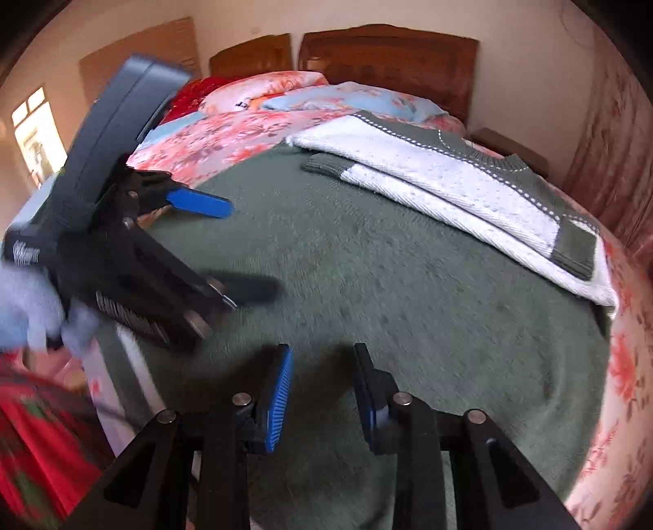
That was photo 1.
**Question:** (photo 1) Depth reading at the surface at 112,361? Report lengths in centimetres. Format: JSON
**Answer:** {"answer_cm": 12.2}

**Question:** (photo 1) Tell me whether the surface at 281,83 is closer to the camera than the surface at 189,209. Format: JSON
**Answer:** {"answer": false}

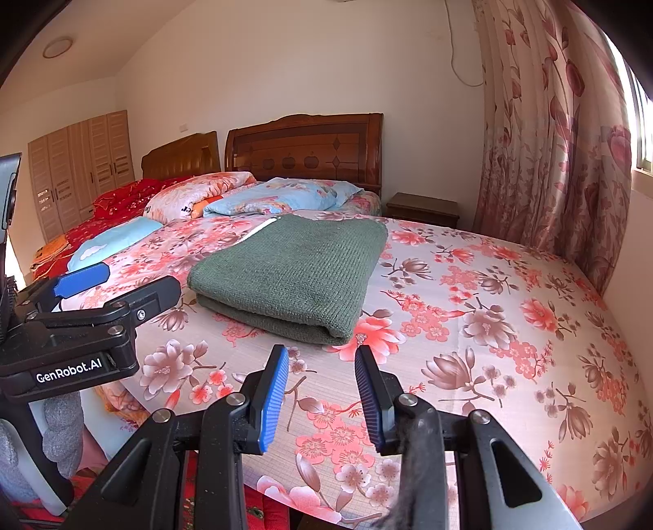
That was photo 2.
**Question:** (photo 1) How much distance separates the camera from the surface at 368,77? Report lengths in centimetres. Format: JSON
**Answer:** {"answer_cm": 133.3}

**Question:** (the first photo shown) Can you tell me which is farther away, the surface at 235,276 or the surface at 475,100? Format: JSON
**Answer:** {"answer": "surface at 475,100"}

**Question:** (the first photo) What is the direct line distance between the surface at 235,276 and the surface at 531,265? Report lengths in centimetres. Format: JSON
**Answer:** {"answer_cm": 22.1}

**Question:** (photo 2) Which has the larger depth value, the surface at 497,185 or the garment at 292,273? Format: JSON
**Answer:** {"answer": "surface at 497,185"}

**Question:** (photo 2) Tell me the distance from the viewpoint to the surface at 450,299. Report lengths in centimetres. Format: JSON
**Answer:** {"answer_cm": 32.0}

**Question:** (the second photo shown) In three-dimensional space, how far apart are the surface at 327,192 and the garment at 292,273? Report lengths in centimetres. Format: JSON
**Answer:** {"answer_cm": 119.5}

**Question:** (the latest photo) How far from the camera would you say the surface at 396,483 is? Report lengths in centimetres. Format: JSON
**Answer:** {"answer_cm": 13.9}

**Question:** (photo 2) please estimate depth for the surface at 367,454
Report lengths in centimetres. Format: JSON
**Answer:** {"answer_cm": 16.3}

